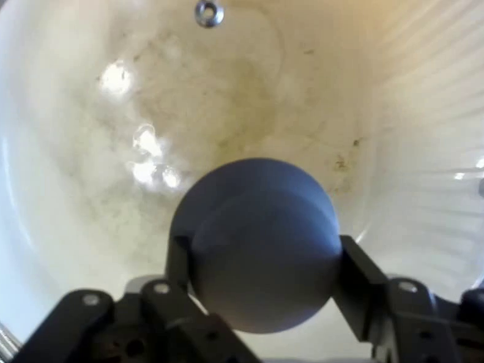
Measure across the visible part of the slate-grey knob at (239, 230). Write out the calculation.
Actual size ≈ 6.2 cm
Edge pixels: (186, 194), (333, 294)
Size in the image = √((333 - 186)² + (294 - 194)²) = 178 px
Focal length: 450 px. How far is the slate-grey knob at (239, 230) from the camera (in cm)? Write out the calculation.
Distance from the camera = focal length × actual size / size in the image = 450 × 6.2 / 178 = 15.7 cm
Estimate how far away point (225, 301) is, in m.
0.151
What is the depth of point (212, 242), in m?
0.149
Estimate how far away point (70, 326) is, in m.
0.106
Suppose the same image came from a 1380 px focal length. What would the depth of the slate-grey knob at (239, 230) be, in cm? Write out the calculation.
Distance from the camera = focal length × actual size / size in the image = 1380 × 6.2 / 178 = 48.1 cm
